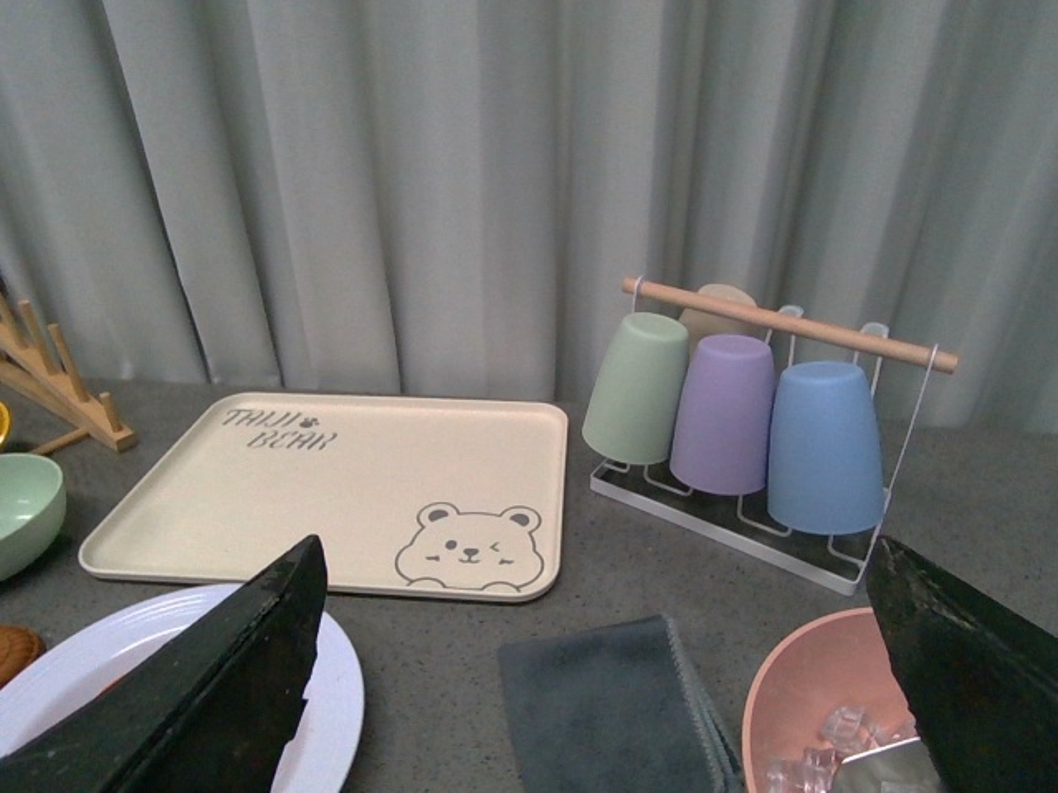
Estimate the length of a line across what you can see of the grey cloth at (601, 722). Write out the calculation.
Physical size ≈ 12.2 cm
Edges: (510, 740), (709, 701)
Size in pixels = √((709 - 510)² + (740 - 701)²) = 203 px
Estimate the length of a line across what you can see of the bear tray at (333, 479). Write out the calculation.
Physical size ≈ 38.4 cm
Edges: (138, 483), (562, 505)
Size in pixels = √((562 - 138)² + (505 - 483)²) = 425 px
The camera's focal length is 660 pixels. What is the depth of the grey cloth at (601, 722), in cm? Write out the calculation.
Depth = focal length × physical size / size in pixels = 660 × 12.2 / 203 = 39.7 cm
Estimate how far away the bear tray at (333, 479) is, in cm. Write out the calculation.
Depth = focal length × physical size / size in pixels = 660 × 38.4 / 425 = 59.6 cm
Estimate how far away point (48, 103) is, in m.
0.602
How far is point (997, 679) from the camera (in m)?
0.076
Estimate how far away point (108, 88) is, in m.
0.607
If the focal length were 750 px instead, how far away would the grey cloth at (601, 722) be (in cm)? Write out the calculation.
Depth = focal length × physical size / size in pixels = 750 × 12.2 / 203 = 45.1 cm
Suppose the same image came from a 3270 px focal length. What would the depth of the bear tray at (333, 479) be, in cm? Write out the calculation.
Depth = focal length × physical size / size in pixels = 3270 × 38.4 / 425 = 295.5 cm
